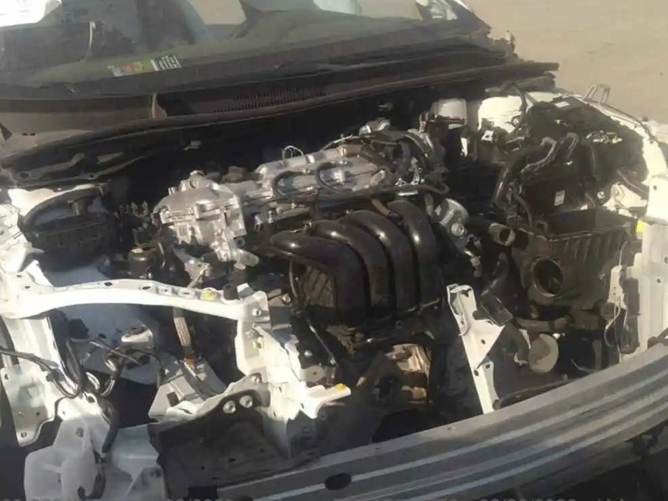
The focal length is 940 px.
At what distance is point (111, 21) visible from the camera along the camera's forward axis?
3.40 metres

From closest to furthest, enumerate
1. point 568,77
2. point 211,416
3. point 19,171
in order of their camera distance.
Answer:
point 211,416
point 19,171
point 568,77

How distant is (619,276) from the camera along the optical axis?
9.58 feet

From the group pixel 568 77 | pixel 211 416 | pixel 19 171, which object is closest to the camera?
pixel 211 416

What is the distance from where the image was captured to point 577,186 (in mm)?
3006

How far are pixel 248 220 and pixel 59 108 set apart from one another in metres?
0.74

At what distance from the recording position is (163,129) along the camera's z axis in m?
2.86

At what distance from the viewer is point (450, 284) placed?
273cm

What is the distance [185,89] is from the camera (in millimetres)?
3033

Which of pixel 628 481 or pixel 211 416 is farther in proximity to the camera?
pixel 628 481

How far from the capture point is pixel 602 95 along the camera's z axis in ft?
12.2

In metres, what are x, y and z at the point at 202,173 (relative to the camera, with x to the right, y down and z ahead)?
(-0.41, -0.24, 2.93)

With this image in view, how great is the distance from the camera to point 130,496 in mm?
2153

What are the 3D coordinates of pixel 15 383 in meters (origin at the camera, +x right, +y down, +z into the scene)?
(-0.81, 0.34, 2.35)

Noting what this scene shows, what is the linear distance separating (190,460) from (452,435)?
25.0 inches

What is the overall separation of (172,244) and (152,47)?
938 mm

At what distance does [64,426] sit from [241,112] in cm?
121

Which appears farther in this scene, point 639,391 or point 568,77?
point 568,77

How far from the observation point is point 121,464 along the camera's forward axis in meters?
2.17

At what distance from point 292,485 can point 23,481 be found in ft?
2.34

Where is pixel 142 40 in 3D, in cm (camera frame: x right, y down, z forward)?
(-69, -75, 336)

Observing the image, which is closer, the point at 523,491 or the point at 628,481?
the point at 523,491

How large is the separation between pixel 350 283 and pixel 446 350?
1.44ft
